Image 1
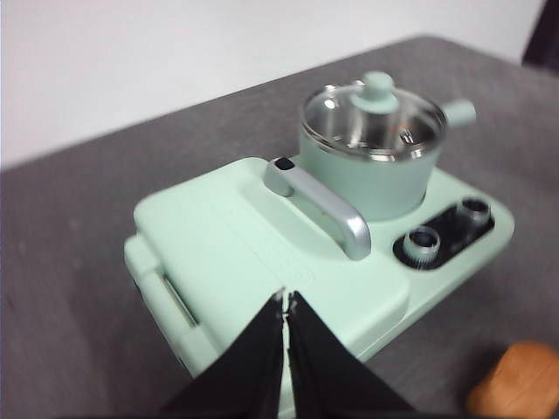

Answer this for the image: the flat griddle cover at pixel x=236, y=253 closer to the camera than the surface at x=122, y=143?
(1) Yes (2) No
(1) Yes
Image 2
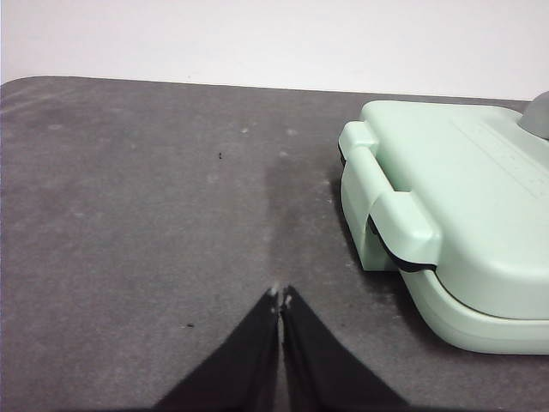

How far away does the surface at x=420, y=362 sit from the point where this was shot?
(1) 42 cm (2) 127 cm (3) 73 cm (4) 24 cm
(4) 24 cm
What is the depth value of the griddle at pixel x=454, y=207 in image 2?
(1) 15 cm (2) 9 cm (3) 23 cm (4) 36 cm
(3) 23 cm
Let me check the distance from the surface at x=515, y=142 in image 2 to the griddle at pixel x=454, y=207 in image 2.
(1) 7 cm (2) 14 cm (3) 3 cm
(2) 14 cm
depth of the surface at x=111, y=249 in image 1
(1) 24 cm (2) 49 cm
(2) 49 cm
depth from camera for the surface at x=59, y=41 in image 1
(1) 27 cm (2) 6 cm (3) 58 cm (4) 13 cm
(3) 58 cm
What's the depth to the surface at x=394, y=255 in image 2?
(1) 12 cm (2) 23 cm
(2) 23 cm
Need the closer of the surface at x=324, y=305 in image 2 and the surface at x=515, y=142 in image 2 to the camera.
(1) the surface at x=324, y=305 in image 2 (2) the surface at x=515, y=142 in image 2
(1) the surface at x=324, y=305 in image 2
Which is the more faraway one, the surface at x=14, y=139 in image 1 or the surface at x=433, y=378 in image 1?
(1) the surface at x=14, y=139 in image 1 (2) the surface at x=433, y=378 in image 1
(1) the surface at x=14, y=139 in image 1
